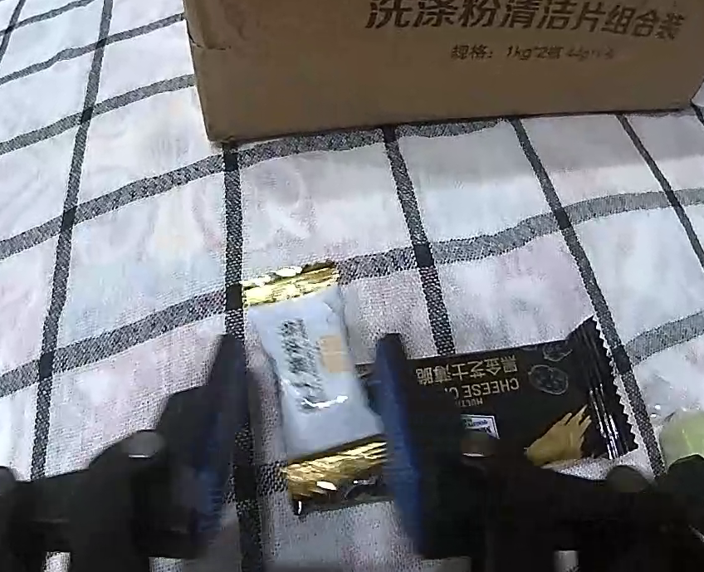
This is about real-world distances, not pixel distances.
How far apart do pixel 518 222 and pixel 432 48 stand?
64 mm

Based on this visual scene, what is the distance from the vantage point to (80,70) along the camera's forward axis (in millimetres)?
188

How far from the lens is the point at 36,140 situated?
16.7 cm

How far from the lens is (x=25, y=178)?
158 mm

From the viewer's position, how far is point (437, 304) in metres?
0.150

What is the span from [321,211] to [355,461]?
0.081 m

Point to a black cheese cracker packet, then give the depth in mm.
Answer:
(530,393), 128 mm

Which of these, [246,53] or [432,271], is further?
[432,271]

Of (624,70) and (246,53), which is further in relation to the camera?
(624,70)

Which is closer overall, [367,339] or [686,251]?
[367,339]

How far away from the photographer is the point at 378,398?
11.9 centimetres

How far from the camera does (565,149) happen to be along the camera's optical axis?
0.186 m

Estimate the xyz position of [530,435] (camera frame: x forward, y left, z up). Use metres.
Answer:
(0.123, -0.046, -0.039)

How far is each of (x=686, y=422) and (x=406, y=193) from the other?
0.122 meters

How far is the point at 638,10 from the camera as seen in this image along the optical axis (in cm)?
14.4

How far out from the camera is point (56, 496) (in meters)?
0.066

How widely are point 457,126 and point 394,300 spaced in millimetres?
79

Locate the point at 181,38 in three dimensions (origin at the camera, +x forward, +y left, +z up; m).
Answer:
(0.201, 0.076, 0.111)
